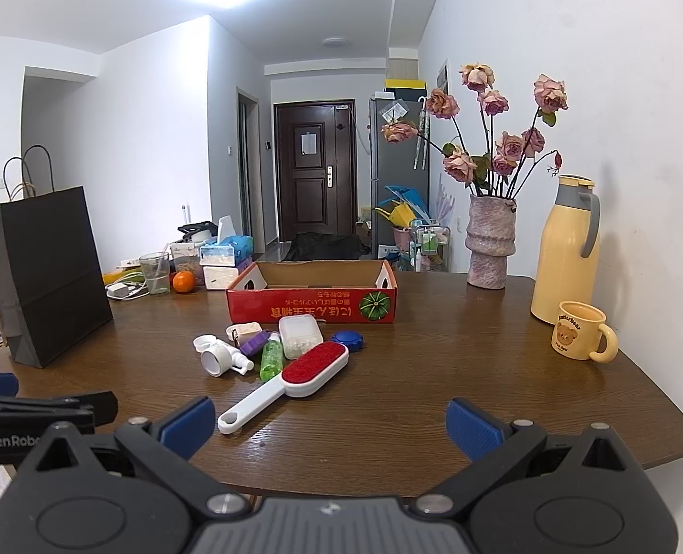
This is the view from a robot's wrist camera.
Input: Estimate the camera's range to the spot at (634, 365). Tell me briefly.
Output: Close to 0.474 m.
Input: How far away from the viewer does the spot at (585, 251) sit? Answer in a sentence.
Output: The spot at (585, 251) sits about 0.573 m away.
Input: From the camera's point of view, is the spot at (49, 251) or the spot at (229, 205) farther away? Answer in a sentence.
Output: The spot at (229, 205) is deeper.
Input: When you look at this photo, can you tell me which of the two, the spot at (276, 246) or the spot at (525, 329), is positioned farther away from the camera that took it? Answer in a sentence.
Output: The more distant is the spot at (276, 246).
Input: Compute the norm of the vector from the spot at (525, 329) to the spot at (381, 338). Tell me briefly.
Output: Around 0.300 m.
